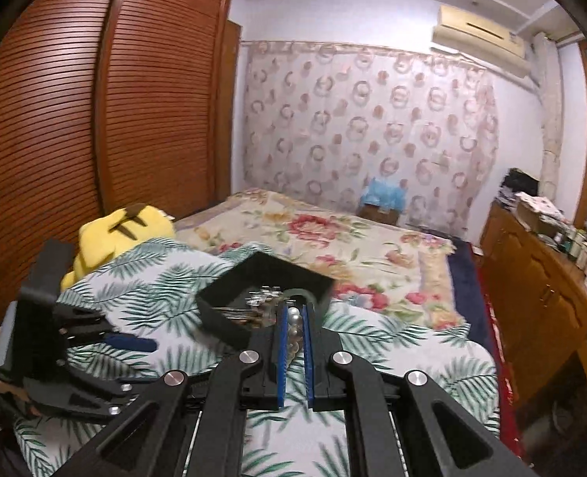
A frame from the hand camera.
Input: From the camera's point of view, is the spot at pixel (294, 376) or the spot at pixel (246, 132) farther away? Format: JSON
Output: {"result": "spot at pixel (246, 132)"}
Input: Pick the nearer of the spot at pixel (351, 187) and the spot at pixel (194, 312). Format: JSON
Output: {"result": "spot at pixel (194, 312)"}
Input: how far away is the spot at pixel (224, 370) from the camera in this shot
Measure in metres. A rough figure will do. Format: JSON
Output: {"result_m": 0.07}
